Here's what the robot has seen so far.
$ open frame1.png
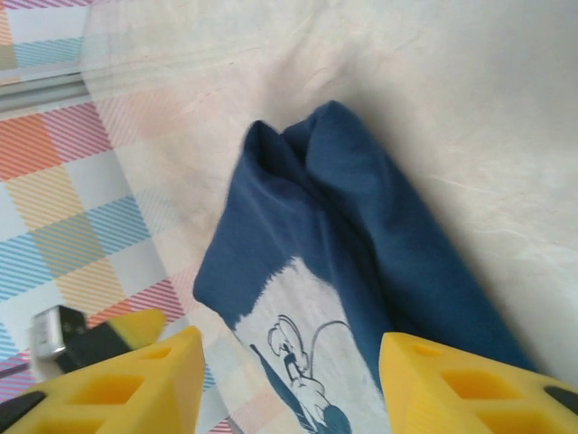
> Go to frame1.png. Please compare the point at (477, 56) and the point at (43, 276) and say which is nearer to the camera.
The point at (477, 56)
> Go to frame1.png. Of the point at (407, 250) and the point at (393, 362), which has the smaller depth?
The point at (393, 362)
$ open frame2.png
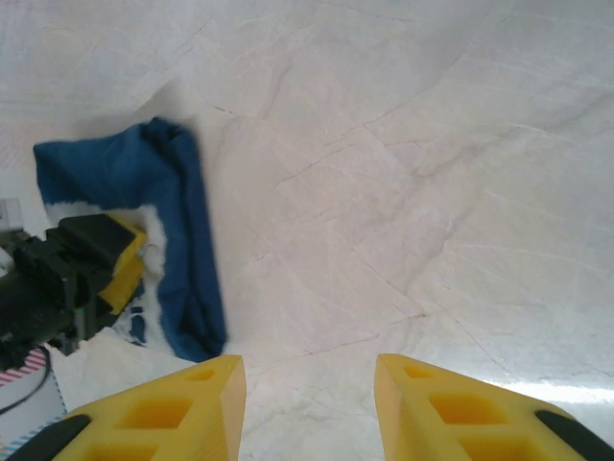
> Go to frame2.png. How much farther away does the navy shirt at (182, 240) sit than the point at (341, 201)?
2.9 inches
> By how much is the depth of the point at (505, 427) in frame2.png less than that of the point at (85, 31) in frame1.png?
14.7 inches
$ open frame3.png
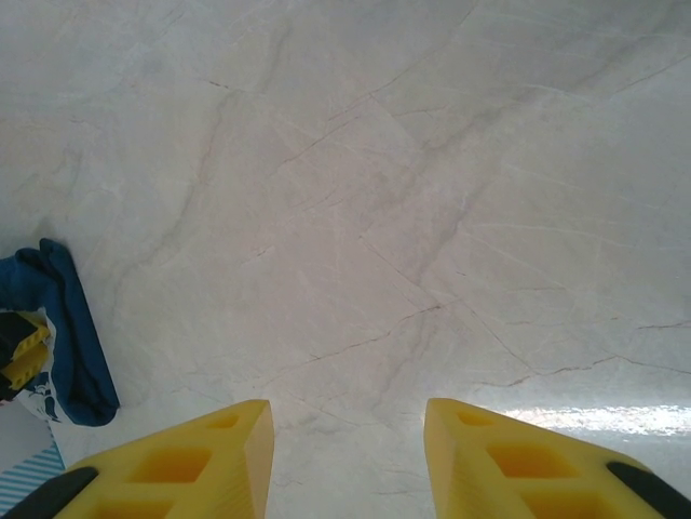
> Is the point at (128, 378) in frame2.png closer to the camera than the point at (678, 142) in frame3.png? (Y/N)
N
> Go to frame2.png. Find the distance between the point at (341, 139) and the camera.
9.0 inches
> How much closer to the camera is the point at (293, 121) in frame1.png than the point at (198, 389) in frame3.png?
7.2 inches
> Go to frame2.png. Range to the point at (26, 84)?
17.3 inches
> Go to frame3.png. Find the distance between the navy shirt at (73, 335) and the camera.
17.3 inches
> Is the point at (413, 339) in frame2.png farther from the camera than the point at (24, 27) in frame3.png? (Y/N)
N
